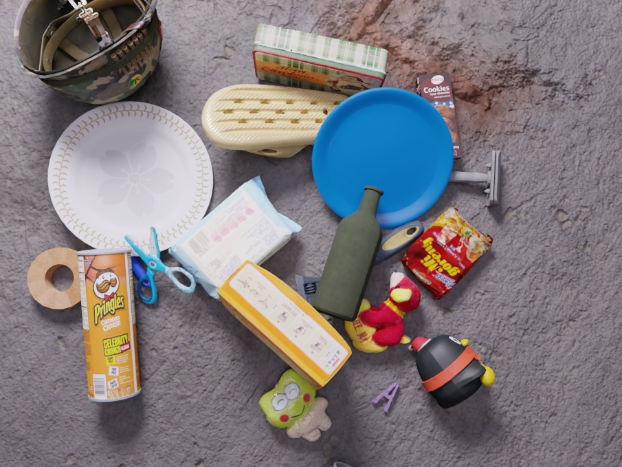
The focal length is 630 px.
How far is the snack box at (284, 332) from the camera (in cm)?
91.5
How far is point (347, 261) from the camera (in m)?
0.93
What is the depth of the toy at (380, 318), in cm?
99.1
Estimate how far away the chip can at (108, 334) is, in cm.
93.0
